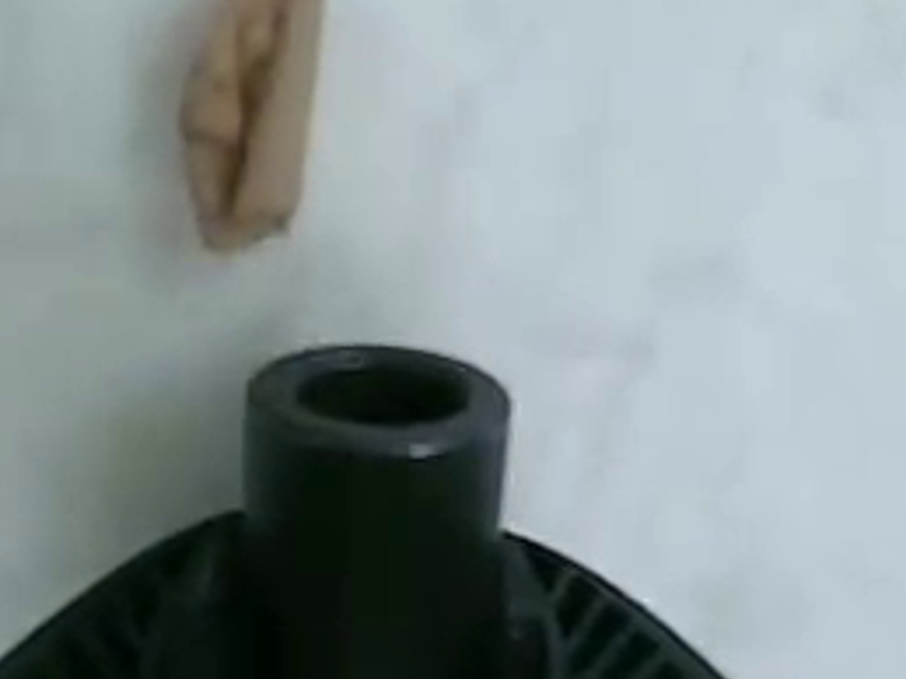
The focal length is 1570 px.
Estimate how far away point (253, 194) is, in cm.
11.2
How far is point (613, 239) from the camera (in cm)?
12.6
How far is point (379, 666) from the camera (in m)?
0.114
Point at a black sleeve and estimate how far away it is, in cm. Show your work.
Position in the image: (369, 617)
Edge pixels: (225, 610), (505, 610)
Size in the image = 505 - 225 = 280 px
Actual size ≈ 2.1 cm
Depth = focal length · actual size / size in the image = 1570 · 2.1 / 280 = 11.8 cm
